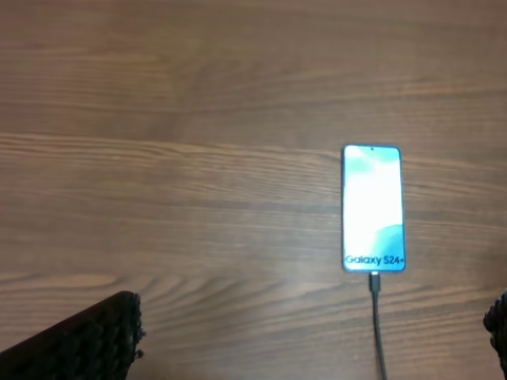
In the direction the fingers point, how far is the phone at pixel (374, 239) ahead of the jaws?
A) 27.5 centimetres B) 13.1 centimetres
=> A
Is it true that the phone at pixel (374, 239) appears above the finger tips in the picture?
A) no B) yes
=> B
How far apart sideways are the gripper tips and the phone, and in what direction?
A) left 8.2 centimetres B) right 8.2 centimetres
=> B
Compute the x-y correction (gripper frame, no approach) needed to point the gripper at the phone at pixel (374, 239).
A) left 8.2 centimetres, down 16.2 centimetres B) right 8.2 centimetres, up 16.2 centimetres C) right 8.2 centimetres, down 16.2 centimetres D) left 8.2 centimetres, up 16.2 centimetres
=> C
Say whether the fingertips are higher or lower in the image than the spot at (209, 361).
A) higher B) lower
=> A
